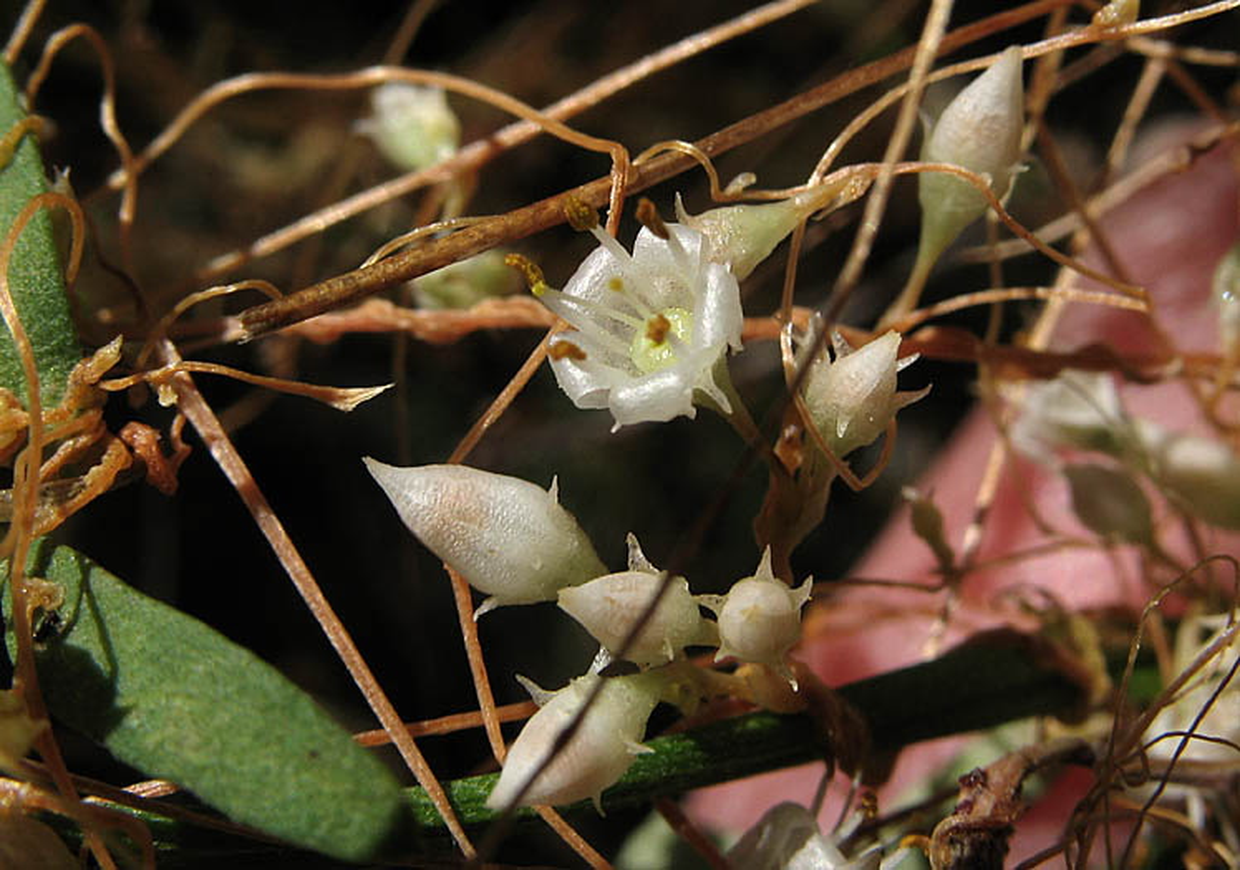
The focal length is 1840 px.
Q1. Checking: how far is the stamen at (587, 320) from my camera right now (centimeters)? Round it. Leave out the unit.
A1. 3

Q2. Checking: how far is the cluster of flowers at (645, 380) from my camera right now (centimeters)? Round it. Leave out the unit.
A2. 3

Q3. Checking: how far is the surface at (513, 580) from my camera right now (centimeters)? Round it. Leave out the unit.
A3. 3

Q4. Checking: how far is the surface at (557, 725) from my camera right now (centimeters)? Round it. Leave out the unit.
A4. 3

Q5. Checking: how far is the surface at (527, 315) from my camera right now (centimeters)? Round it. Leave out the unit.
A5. 4

